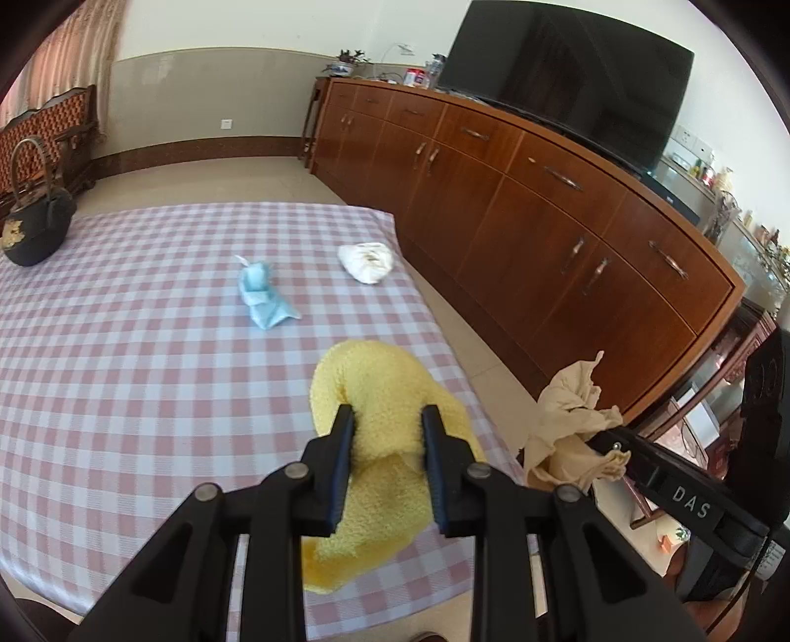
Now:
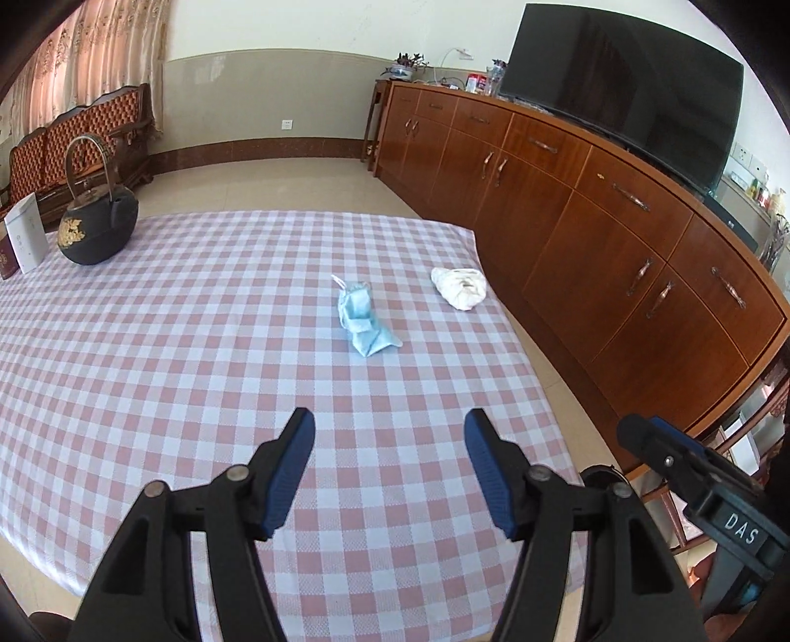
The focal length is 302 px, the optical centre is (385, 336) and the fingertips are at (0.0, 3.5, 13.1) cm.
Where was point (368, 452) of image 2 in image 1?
[262, 419]
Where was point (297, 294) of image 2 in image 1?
[207, 277]
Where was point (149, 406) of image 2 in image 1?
[72, 388]
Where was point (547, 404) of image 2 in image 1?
[460, 371]
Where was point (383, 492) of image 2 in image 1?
[277, 458]
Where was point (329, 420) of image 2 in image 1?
[226, 390]
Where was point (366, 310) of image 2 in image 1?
[262, 283]
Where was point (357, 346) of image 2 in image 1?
[256, 320]
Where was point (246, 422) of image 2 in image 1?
[152, 396]
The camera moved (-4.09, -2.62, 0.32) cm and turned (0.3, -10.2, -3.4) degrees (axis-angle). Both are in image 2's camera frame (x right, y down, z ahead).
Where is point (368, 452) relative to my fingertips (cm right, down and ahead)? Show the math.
In image 1: (262, 419)
Lens distortion: too large to triangulate
Depth by eye: about 19.9 cm
Right of the camera: about -1.2 cm
Down from the camera: about 8.1 cm
Offset = (right, down, depth) - fingertips = (-1.2, 8.1, 19.9) - (0.0, 3.5, 13.1) = (-1.2, 4.6, 6.8) cm
Would closing now pinch that exact spot? no
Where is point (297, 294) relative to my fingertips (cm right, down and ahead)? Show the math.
In image 1: (207, 277)
Lens distortion: too large to triangulate
Depth by eye: about 29.8 cm
Right of the camera: about -9.0 cm
Down from the camera: about -4.2 cm
Offset = (right, down, depth) - fingertips = (-9.0, -4.2, 29.8) - (0.0, 3.5, 13.1) = (-9.0, -7.7, 16.7) cm
Would closing now pinch that exact spot? no
